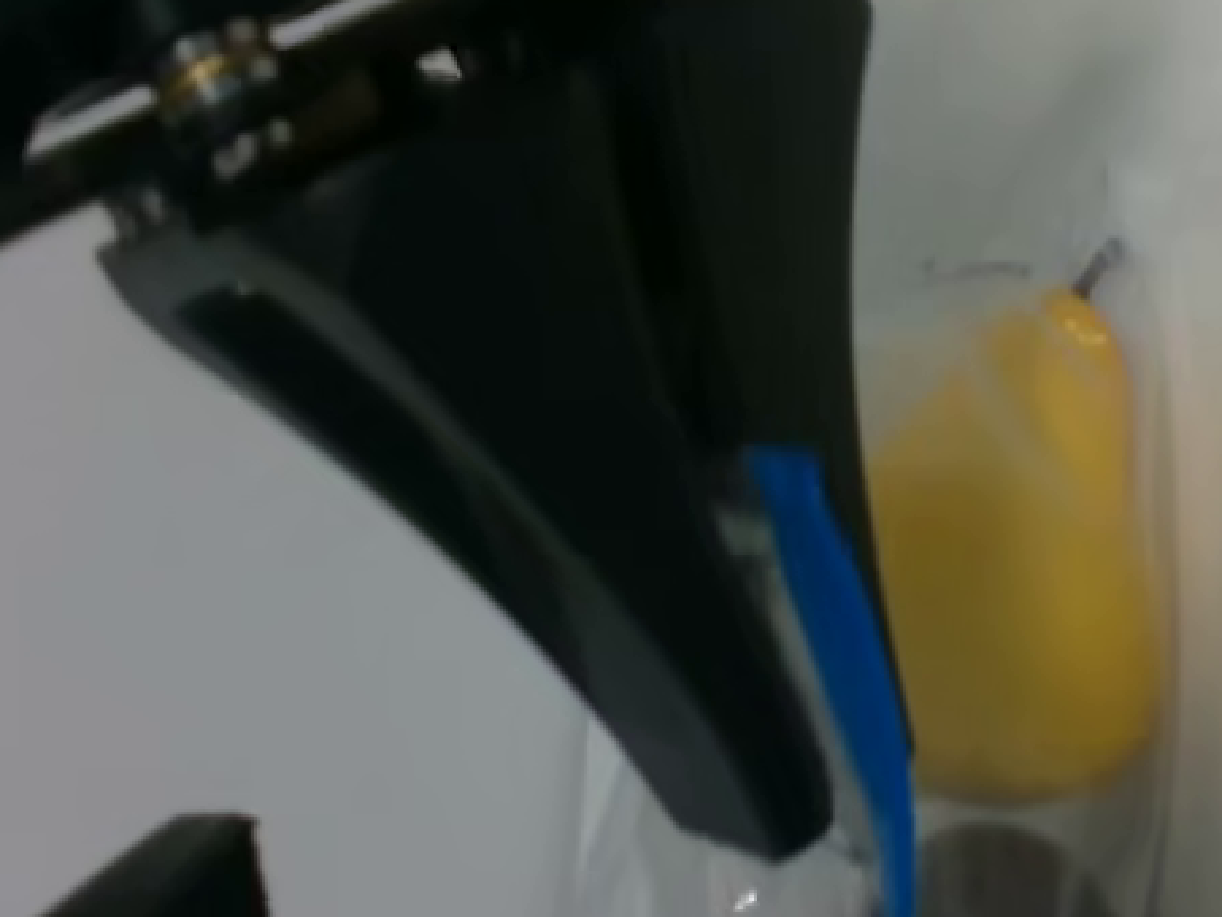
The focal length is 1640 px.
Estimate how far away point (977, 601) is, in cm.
24.6
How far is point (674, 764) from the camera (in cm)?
14.0
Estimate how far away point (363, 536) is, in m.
0.400
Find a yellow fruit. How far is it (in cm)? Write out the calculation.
Pixel: (1020, 607)
Endpoints: (987, 332), (1042, 797)
Span in the image = sqrt((1042 - 987)^2 + (797 - 332)^2) = 468 px
Real span ≈ 7.3 cm
Distance = focal length * real span / span in the image = 1640 * 7.3 / 468 = 25.6 cm
